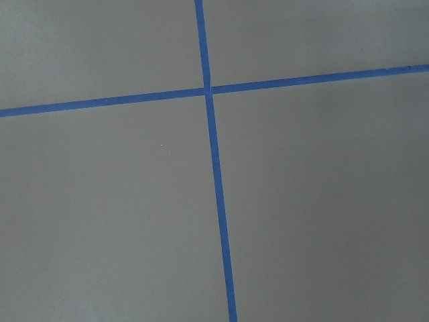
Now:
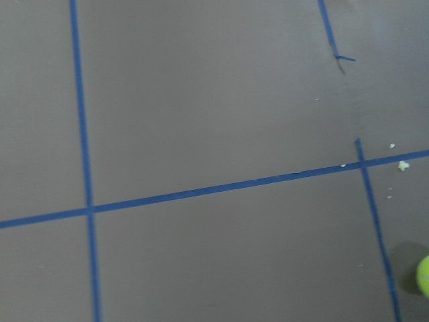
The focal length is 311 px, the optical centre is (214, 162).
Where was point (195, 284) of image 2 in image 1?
[315, 174]
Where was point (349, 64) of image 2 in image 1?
out of view
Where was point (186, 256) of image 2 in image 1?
[306, 145]
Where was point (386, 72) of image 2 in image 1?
out of view
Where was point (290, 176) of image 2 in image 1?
[427, 67]
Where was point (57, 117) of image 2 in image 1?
out of view
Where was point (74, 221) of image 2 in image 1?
[191, 101]
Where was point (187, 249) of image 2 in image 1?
[308, 138]
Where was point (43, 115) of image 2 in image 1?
out of view
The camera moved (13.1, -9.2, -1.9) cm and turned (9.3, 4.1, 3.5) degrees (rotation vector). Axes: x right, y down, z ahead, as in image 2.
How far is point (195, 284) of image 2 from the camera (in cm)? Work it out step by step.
Match in image 1: (315, 174)
Lens distortion: small
With the camera's turn undone = (315, 174) rotated by (-9.3, -4.1, -3.5) degrees = (295, 219)
Shift in x = 295 − 195 = 100 px
Pixels from centre = 295 − 214 = 81 px
Depth = (focal length × move right − pixels from centre × move ahead) ÷ shift = (311 × 13.1 − 81 × (-1.9)) ÷ 100 = (4074.1 − (-153.9)) ÷ 100 = 4228 ÷ 100 = 42.3 cm
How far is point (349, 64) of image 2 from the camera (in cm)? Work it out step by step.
Match in image 1: out of view, so can't triangulate
Depth ≈ 50.0 cm
